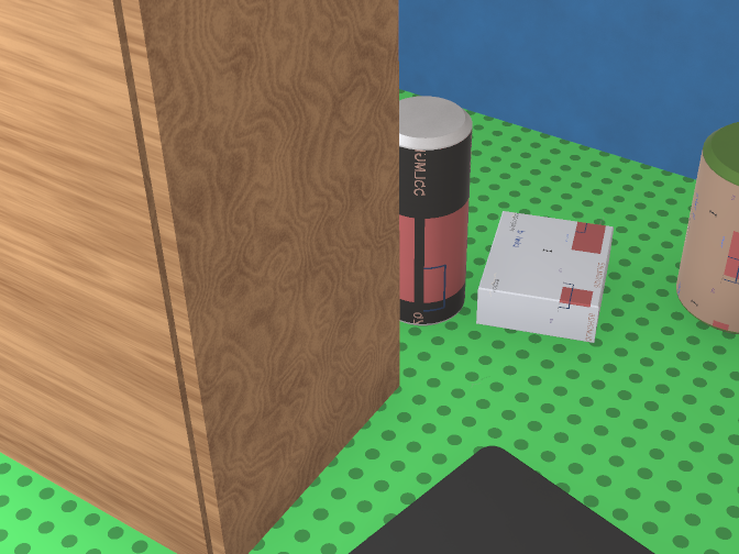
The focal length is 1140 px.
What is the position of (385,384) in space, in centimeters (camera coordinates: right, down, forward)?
(0.9, 6.0, 64.0)

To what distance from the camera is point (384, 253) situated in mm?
582

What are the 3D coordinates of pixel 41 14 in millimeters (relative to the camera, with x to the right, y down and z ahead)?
(-113, -90, 395)

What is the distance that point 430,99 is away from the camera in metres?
0.645

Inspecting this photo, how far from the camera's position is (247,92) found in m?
0.436

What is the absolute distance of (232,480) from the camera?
52.9 cm

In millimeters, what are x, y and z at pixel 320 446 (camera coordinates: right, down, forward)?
(-25, 88, 596)

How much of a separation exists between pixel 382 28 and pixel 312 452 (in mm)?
221

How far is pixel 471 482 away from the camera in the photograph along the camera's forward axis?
58.5 cm

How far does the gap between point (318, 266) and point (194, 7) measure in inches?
6.53

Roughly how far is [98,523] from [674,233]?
1.371 feet

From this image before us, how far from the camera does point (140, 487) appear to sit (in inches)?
21.70

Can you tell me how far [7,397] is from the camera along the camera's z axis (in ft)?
1.904

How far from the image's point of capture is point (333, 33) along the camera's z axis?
1.551 ft

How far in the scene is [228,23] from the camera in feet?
1.350
